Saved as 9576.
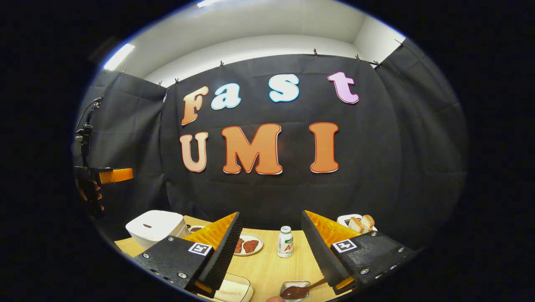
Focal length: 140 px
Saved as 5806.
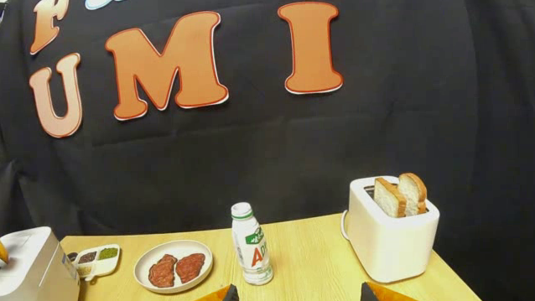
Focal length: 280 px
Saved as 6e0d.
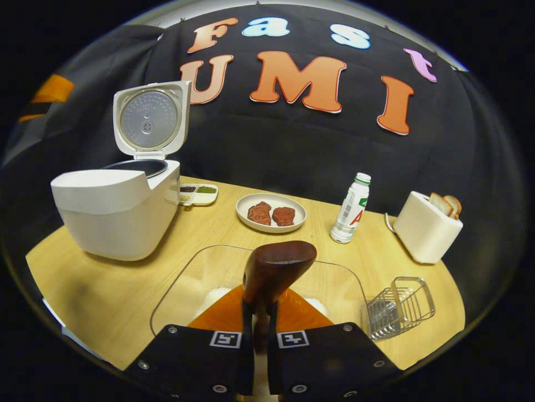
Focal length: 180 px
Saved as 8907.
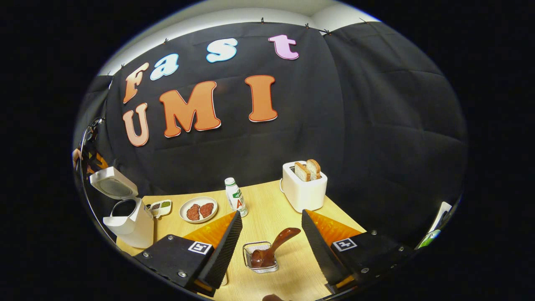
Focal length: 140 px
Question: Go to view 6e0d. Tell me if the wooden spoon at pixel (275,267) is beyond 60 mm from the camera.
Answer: yes

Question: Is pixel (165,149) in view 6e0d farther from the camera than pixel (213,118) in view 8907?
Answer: no

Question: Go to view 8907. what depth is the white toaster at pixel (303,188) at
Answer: 393 mm

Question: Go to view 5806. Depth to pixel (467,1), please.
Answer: 551 mm

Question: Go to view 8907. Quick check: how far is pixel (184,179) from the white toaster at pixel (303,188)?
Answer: 682 mm

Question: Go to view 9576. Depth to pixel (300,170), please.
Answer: 663 mm

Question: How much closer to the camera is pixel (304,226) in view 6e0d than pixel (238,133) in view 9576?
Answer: 266 mm

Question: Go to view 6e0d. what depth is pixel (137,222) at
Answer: 216 mm

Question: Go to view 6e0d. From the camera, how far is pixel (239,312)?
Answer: 88 mm

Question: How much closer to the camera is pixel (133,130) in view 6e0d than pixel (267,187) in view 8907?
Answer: 323 mm

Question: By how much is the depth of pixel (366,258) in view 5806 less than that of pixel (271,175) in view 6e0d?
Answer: 281 mm

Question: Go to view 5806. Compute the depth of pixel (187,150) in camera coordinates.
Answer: 712 mm

